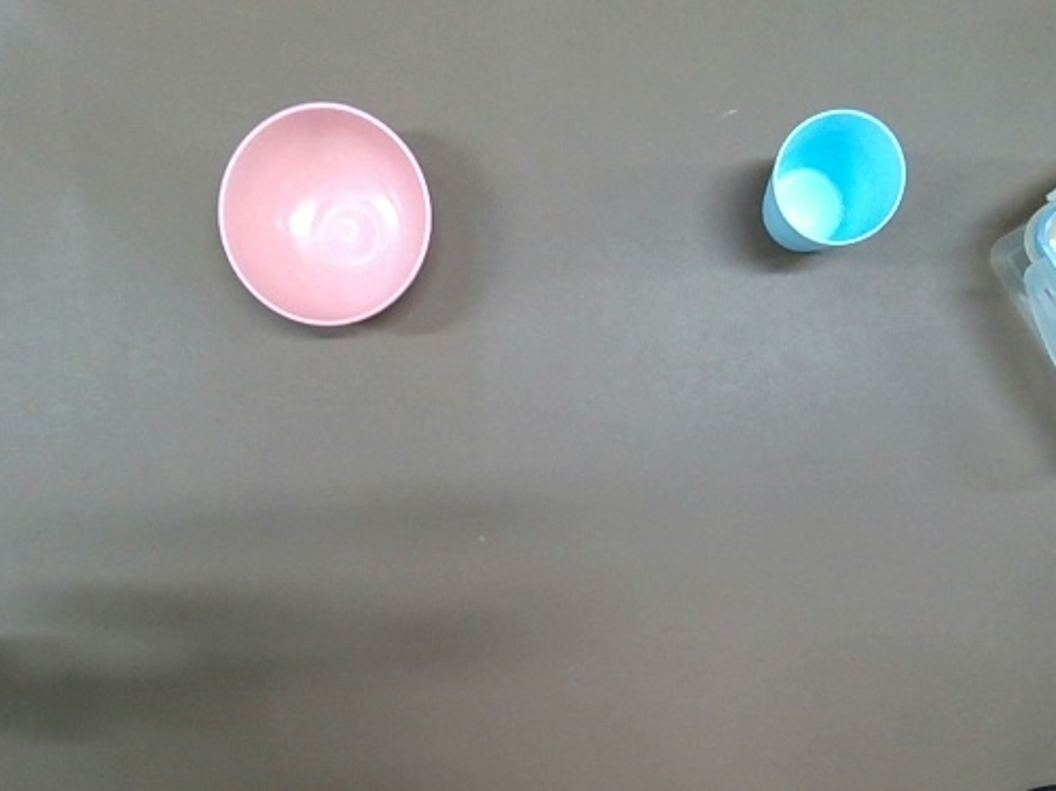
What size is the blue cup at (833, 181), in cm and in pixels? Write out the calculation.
Physical size: about 8.6 cm
Edge pixels: (833, 111), (833, 246)
Size in the image = 246 - 111 = 135 px
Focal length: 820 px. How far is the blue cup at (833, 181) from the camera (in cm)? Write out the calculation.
Depth = focal length * physical size / size in the image = 820 * 8.6 / 135 = 52.2 cm
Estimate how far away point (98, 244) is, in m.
0.567
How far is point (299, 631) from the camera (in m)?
0.598
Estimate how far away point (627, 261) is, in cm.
55.8
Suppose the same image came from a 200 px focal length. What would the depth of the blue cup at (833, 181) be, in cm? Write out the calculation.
Depth = focal length * physical size / size in the image = 200 * 8.6 / 135 = 12.7 cm
